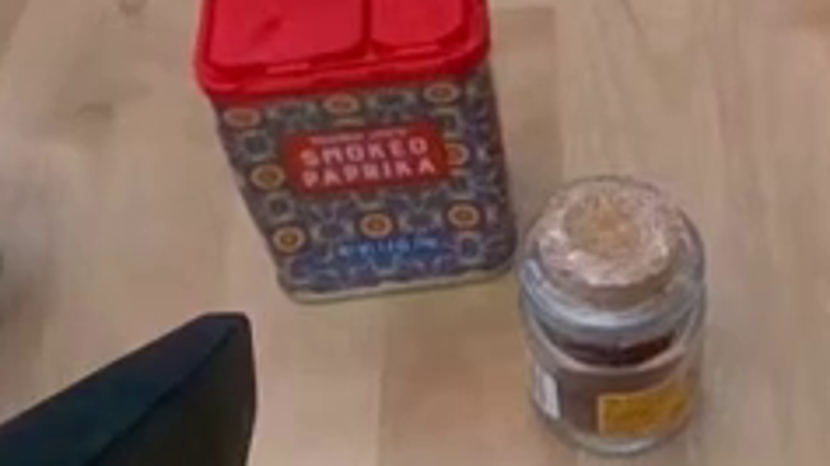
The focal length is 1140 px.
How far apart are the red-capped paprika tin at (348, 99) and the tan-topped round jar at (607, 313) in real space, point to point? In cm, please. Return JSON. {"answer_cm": 7.4}
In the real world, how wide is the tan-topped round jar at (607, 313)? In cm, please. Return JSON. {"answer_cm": 3.7}
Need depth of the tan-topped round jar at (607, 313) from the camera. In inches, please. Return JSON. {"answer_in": 8.9}
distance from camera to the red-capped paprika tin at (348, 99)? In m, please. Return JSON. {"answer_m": 0.251}
